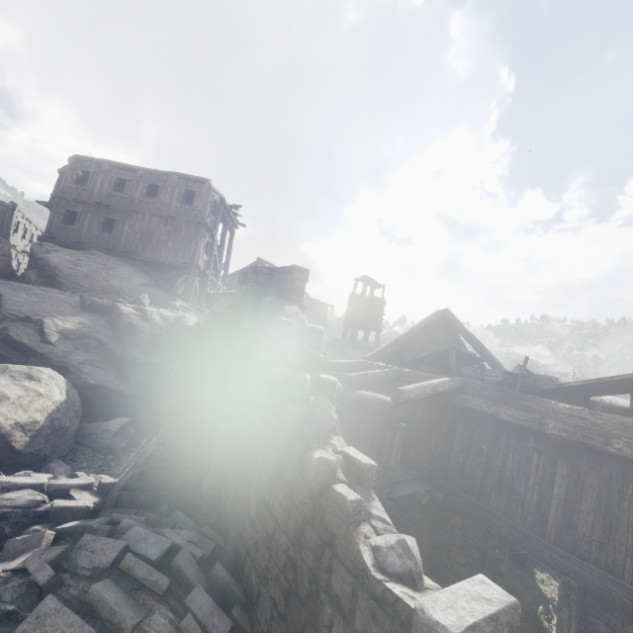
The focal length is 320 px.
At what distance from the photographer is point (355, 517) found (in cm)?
326

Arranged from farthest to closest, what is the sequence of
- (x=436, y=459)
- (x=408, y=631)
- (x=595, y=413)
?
(x=436, y=459) > (x=595, y=413) > (x=408, y=631)

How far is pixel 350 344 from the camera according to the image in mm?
31938

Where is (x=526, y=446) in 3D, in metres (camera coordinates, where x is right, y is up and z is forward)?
(4.93, -3.05, 7.43)

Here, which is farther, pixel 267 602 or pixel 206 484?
pixel 206 484

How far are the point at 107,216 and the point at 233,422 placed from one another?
19553mm

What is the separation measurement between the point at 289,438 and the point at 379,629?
2.29 metres

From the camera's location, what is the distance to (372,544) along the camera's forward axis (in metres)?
3.14

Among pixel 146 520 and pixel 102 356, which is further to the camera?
pixel 102 356

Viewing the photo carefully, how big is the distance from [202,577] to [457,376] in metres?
8.52

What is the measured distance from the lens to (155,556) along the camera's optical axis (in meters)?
4.48

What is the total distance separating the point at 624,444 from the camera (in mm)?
6035

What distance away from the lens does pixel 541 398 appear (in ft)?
25.0

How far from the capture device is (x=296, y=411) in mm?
4387

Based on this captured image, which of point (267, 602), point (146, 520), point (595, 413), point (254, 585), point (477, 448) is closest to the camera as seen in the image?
point (267, 602)

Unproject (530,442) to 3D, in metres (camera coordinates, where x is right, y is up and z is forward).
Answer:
(5.00, -2.94, 7.39)

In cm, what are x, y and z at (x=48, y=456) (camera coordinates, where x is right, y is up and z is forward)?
(-675, -353, 799)

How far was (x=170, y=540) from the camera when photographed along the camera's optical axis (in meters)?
4.76

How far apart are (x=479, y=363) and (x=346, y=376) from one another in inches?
178

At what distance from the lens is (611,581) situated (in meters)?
5.73

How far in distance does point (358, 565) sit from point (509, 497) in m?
6.30

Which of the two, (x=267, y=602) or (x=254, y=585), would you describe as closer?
(x=267, y=602)

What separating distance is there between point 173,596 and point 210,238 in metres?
20.5
